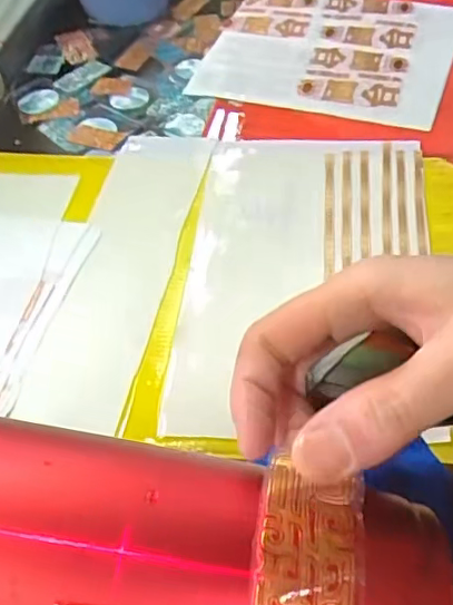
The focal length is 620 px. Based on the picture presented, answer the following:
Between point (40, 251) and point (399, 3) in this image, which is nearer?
point (40, 251)

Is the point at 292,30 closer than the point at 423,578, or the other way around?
the point at 423,578

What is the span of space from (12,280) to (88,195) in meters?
0.085

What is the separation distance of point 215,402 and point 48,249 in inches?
6.77

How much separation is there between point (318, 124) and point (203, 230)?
149 millimetres

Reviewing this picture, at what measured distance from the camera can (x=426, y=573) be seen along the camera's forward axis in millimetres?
195

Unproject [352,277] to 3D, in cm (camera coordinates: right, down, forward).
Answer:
(4.3, -0.8, 21.1)

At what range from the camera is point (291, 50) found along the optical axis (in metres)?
0.574

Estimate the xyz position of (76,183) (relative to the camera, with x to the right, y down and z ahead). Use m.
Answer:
(-0.111, -0.088, 0.479)

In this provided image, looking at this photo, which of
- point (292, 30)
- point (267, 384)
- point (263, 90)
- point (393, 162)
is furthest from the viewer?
point (292, 30)

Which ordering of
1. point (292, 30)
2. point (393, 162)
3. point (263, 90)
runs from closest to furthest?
point (393, 162), point (263, 90), point (292, 30)

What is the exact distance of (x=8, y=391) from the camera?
37.2 centimetres

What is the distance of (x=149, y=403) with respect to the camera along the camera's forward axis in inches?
14.01

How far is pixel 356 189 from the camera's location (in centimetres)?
44.2

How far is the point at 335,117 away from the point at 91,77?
11.95 inches

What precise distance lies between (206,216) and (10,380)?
0.166 m

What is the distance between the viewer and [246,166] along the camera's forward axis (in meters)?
0.468

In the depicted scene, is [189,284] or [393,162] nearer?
[189,284]

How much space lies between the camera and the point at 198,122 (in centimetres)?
62.6

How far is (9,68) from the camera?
0.685 metres

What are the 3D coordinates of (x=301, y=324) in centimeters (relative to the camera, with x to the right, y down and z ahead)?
(2.6, 0.8, 21.5)

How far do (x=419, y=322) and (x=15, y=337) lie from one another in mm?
279

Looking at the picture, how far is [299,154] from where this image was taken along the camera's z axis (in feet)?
1.562
